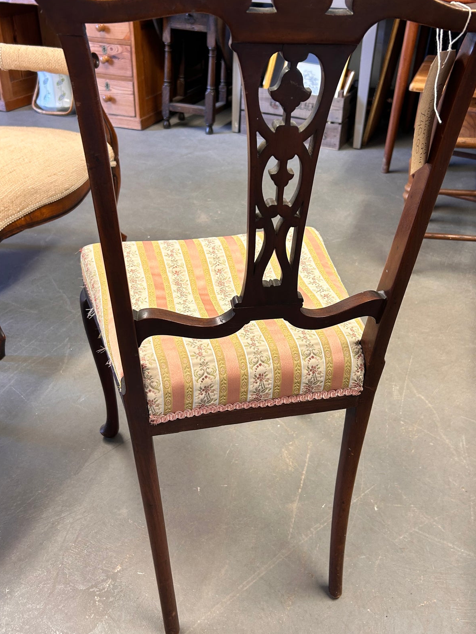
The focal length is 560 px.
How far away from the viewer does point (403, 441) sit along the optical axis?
140 cm

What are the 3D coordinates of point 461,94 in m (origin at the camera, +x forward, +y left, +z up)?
(0.62, -0.25, 0.25)

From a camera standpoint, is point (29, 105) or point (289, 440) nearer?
point (289, 440)

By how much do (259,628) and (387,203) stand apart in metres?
1.95

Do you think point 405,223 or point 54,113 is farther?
point 54,113

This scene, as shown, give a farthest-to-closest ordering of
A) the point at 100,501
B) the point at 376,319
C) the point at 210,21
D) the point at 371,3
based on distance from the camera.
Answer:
the point at 210,21
the point at 100,501
the point at 376,319
the point at 371,3

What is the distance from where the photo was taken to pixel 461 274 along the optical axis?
2.06 metres

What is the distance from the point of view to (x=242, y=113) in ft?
11.9

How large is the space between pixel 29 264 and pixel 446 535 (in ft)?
5.32

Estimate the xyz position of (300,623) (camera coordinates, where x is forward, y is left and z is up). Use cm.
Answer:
(104, -12, -56)

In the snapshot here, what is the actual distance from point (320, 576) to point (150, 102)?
9.66 feet

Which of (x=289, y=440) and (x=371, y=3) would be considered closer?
(x=371, y=3)

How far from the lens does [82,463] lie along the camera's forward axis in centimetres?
133

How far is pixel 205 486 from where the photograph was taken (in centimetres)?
129

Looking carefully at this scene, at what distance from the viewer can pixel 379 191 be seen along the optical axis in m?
2.62

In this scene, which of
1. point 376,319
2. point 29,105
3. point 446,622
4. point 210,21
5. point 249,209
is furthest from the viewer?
point 29,105

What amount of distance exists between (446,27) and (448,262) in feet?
5.49

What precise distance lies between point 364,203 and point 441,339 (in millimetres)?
963

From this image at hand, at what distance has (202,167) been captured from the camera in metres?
2.85

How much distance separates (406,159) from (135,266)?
7.81 ft

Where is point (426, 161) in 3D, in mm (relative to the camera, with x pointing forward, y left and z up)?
(703, -241, 199)

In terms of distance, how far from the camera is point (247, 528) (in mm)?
1200

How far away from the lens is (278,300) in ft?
2.46
